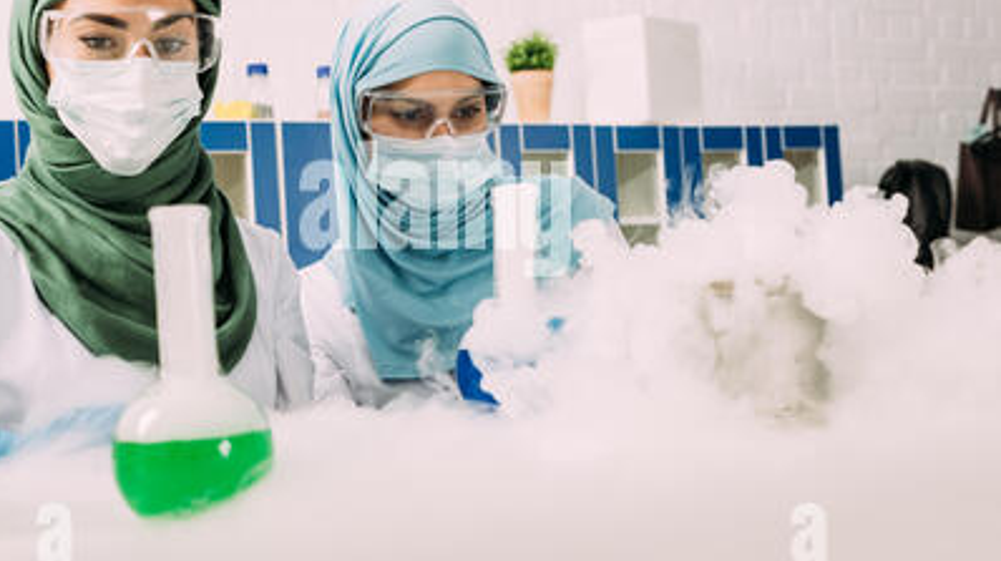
For this image, determine the depth of the white face mask at [124, 106]. No need to be exact. Spell it out.
=> One hundred forty-nine centimetres
For this photo, is the spot at pixel [662, 451] or the spot at pixel [972, 159] closer to the camera?
=> The spot at pixel [662, 451]
Which of these is closer to the viewer: the blue latex glove at [54, 431] or the spot at pixel [801, 13]?
=> The blue latex glove at [54, 431]
Given 300 centimetres, is the spot at pixel [509, 33] nearer the camera than that? (Y/N)
=> Y
how far the blue latex glove at [54, 431] from the white face mask at [124, 106]
No need to be exact. Spell it out.
=> Thirty-one centimetres
